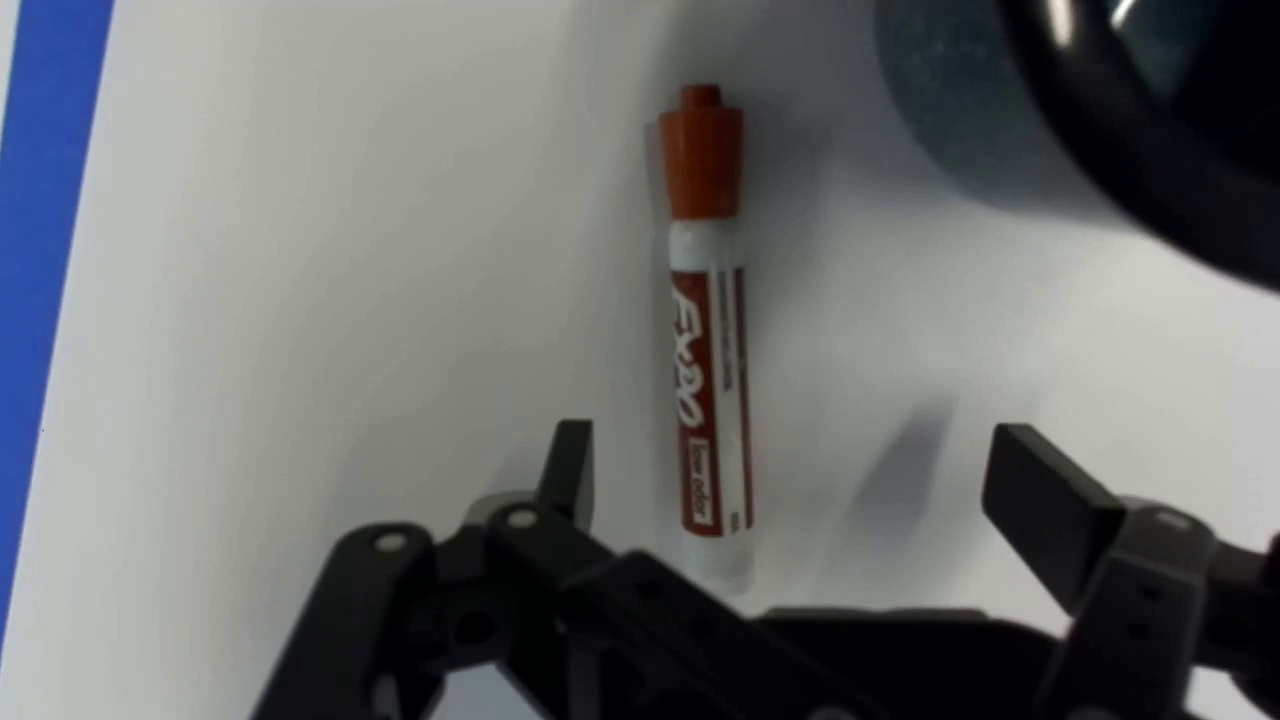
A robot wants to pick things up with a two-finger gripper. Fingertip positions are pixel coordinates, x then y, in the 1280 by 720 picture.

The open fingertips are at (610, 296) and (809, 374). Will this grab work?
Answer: Yes

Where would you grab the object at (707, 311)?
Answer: [[624, 324], [796, 385]]

